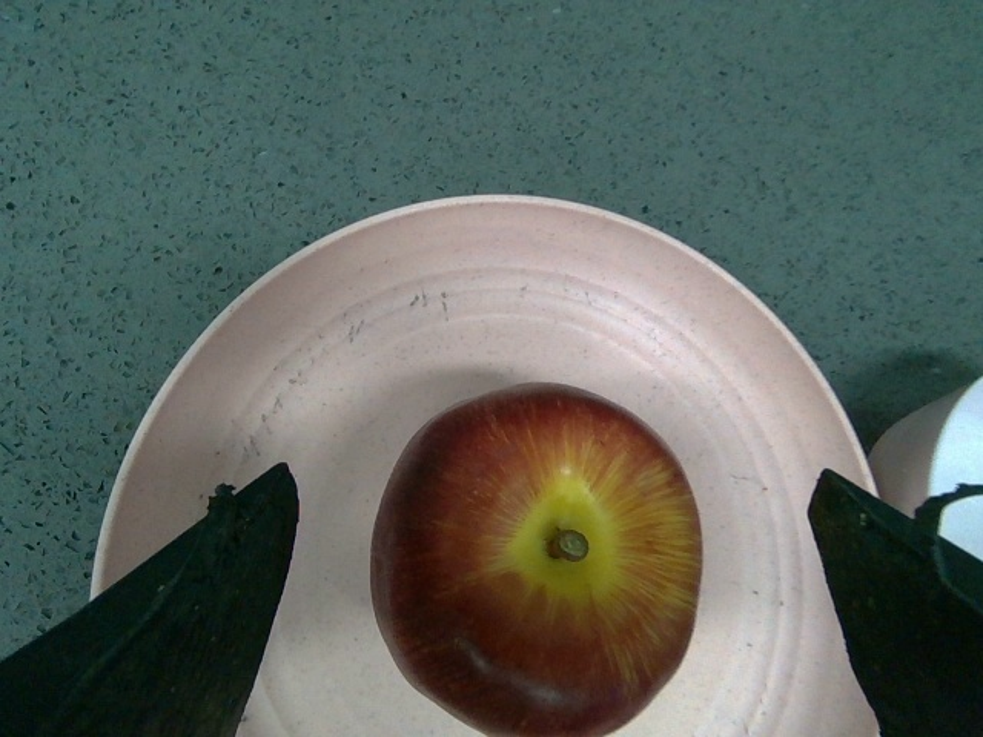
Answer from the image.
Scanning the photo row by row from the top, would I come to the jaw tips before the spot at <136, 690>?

Yep

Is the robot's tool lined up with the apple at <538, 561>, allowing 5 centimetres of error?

Yep

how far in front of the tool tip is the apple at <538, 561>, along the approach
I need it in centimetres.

Approximately 0.7 centimetres

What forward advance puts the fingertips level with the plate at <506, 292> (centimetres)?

Approximately 11.3 centimetres

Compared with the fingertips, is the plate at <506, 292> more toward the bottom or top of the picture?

Top

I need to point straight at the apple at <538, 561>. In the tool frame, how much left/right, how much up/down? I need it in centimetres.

Left by 0.1 centimetres / down by 2.4 centimetres

